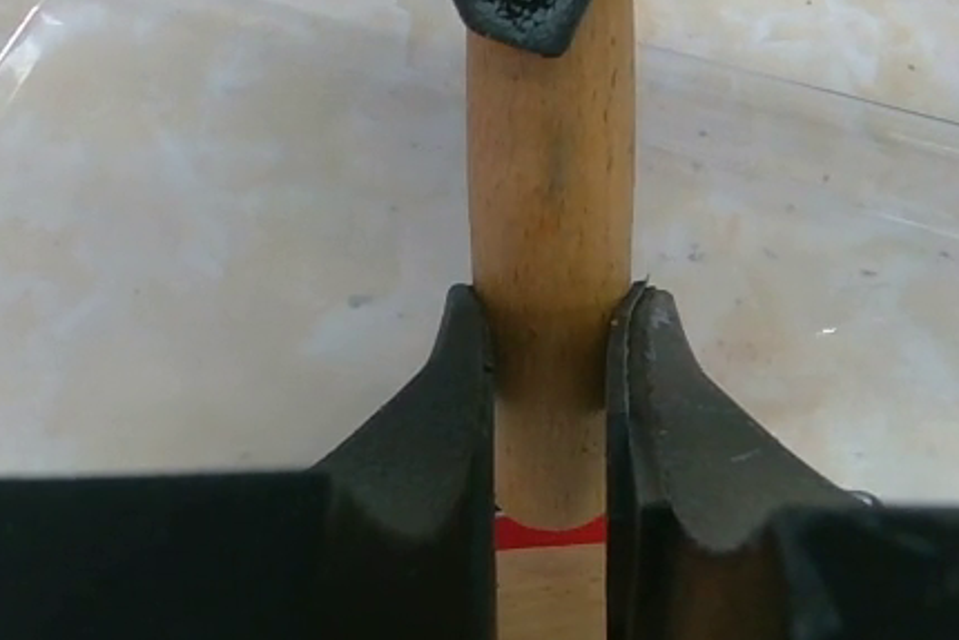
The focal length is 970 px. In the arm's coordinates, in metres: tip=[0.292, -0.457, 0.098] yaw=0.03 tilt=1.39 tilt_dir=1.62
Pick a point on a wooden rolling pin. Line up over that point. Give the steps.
Wooden rolling pin: pixel (547, 108)
Where the gripper would land: (573, 312)
Error right in the image ≈ 0.002 m
Error up in the image ≈ 0.012 m
Image right, in the arm's axes = (cos(yaw), sin(yaw)) = (cos(0.03), sin(0.03)) = (1.000, 0.030)
Image up, in the arm's axes = (-sin(yaw), cos(yaw)) = (-0.030, 1.000)
Move = error right × image right + error up × image up = 0.002 × (1.000, 0.030) + 0.012 × (-0.030, 1.000) = (0.002, 0.012) m
New position = tip + move = (0.292, -0.457) + (0.002, 0.012) = (0.294, -0.445) m
Distance to move = √(0.002² + 0.012²) = 0.012 m
Lined up to begin with (within 0.02 m)? 0.012 < 0.02, so yes
